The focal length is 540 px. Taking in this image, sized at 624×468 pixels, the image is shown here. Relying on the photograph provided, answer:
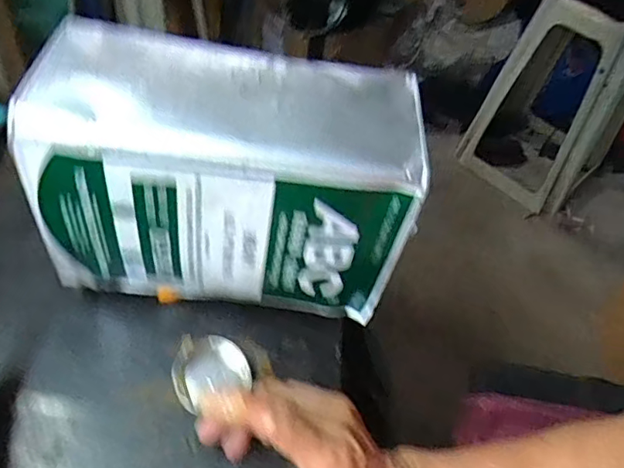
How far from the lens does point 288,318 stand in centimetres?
40.2

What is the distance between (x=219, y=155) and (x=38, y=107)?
9.9 centimetres

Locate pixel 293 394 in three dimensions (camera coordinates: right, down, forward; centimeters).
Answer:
(-1.2, 9.9, 33.3)

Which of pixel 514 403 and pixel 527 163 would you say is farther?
pixel 527 163

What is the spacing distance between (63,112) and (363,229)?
0.594ft

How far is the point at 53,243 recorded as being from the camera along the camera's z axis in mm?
353

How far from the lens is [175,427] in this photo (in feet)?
1.16

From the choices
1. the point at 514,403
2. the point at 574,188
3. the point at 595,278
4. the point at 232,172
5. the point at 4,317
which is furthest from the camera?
the point at 574,188

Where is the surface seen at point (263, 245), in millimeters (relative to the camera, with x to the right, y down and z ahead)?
(-31, 7, 338)

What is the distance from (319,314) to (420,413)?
3.024 feet

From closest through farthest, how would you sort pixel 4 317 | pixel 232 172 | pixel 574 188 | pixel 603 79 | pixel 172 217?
1. pixel 232 172
2. pixel 172 217
3. pixel 4 317
4. pixel 603 79
5. pixel 574 188

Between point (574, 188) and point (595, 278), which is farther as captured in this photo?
point (574, 188)

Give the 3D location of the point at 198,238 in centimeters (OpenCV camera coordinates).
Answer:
(-7.1, 0.3, 33.4)

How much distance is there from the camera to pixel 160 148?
0.29 meters

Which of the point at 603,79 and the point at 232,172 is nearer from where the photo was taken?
the point at 232,172

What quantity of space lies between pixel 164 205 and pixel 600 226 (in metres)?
1.42

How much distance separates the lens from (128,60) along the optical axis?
1.039ft

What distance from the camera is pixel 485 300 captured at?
4.510 feet

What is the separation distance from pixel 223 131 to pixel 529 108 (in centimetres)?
142.9

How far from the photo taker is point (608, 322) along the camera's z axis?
1.11 metres

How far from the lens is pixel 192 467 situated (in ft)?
1.10

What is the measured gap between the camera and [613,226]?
1.46m

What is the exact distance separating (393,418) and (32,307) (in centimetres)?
97.9
